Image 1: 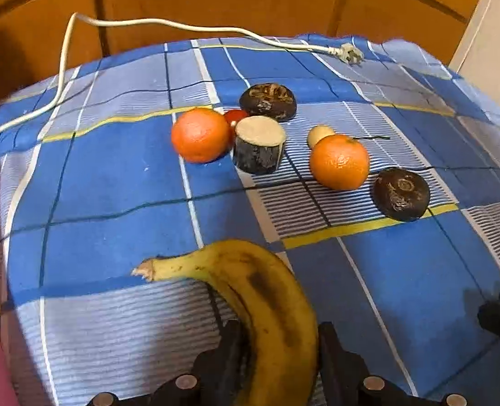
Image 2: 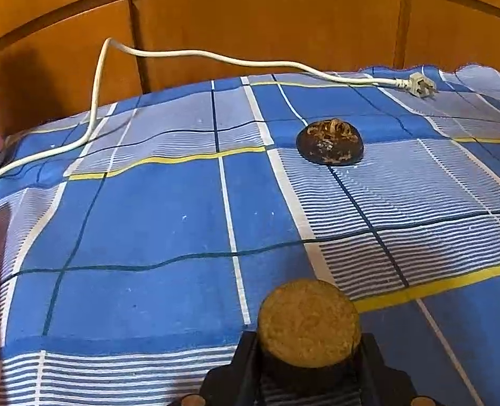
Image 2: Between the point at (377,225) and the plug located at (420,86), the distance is 28.4 centimetres.
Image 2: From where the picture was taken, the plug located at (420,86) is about 35.5 centimetres away.
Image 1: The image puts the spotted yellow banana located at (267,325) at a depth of 10.1 centimetres.
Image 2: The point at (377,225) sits 17.2 centimetres from the camera.
